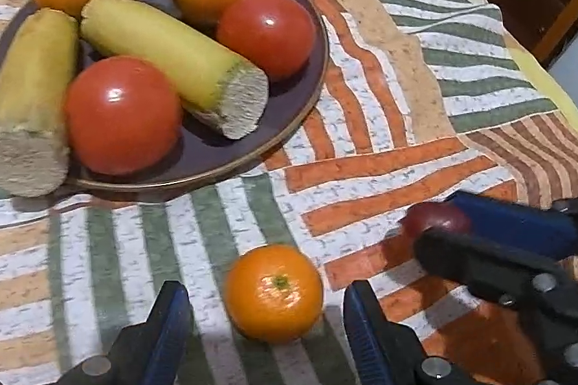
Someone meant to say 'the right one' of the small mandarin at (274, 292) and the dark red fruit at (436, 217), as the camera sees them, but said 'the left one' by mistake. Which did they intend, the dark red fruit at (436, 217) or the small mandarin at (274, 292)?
the dark red fruit

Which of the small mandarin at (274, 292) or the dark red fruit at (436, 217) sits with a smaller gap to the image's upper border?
the dark red fruit

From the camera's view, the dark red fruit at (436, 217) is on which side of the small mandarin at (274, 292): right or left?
right

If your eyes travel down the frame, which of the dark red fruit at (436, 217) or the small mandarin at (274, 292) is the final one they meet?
the small mandarin

